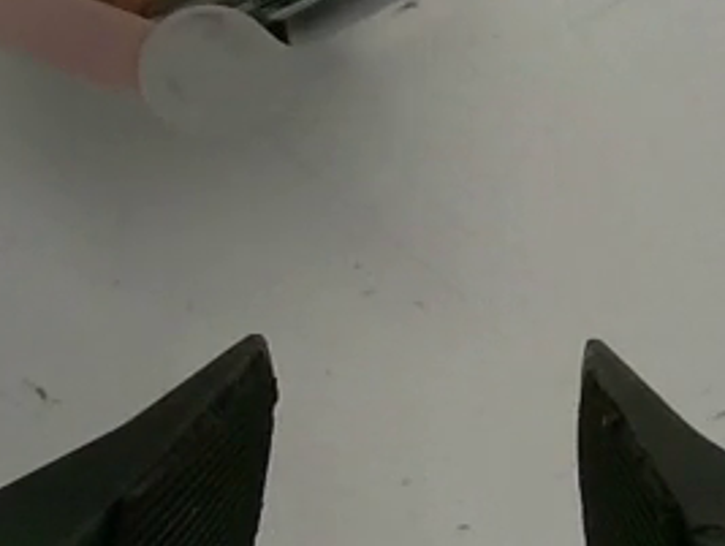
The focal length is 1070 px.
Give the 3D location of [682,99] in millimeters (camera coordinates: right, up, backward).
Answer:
(81, 44, -261)

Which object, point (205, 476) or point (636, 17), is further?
point (636, 17)

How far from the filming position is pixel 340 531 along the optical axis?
336 mm

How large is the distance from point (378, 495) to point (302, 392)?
53 millimetres

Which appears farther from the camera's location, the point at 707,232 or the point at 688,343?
the point at 688,343

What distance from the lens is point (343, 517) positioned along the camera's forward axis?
0.332 metres

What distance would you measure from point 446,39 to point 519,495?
0.167 m

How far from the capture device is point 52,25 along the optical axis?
0.679 feet

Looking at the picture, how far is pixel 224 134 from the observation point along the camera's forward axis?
242mm

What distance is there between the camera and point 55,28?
207mm

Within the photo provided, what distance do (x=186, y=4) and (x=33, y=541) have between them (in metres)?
0.153

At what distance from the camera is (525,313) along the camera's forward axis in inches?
11.62

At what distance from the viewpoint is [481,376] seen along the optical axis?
307 millimetres

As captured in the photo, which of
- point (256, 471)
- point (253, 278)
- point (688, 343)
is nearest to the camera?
point (256, 471)

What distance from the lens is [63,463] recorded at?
102 mm

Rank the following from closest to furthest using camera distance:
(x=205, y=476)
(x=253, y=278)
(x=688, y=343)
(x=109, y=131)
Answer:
(x=205, y=476) → (x=109, y=131) → (x=253, y=278) → (x=688, y=343)

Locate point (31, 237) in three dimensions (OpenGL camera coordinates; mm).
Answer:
(-74, 8, -248)

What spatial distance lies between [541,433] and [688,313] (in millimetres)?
59

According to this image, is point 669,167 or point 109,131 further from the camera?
point 669,167

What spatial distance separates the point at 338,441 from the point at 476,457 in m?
0.046

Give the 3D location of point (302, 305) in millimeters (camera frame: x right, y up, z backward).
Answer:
(-15, -8, -277)

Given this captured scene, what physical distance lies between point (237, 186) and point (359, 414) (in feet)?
0.282

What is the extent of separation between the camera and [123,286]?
262 mm
